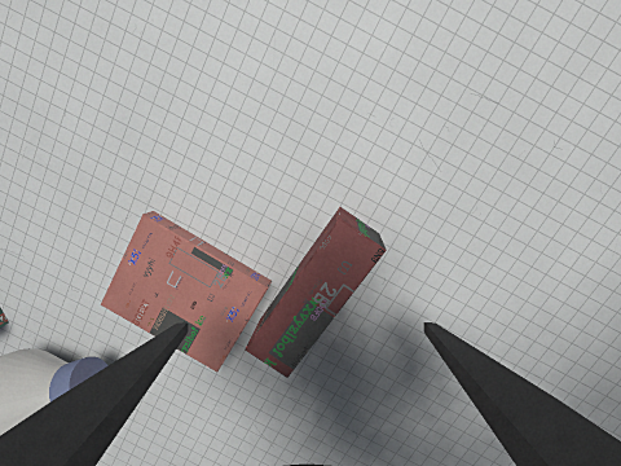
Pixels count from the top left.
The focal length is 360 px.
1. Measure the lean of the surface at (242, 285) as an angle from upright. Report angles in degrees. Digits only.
90
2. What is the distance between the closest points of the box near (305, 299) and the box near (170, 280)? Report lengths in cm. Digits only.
0.5
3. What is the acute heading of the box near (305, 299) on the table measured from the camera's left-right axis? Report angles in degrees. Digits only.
56
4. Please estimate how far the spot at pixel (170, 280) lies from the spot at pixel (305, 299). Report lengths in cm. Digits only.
8.3
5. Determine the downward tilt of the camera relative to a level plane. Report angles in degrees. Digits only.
76
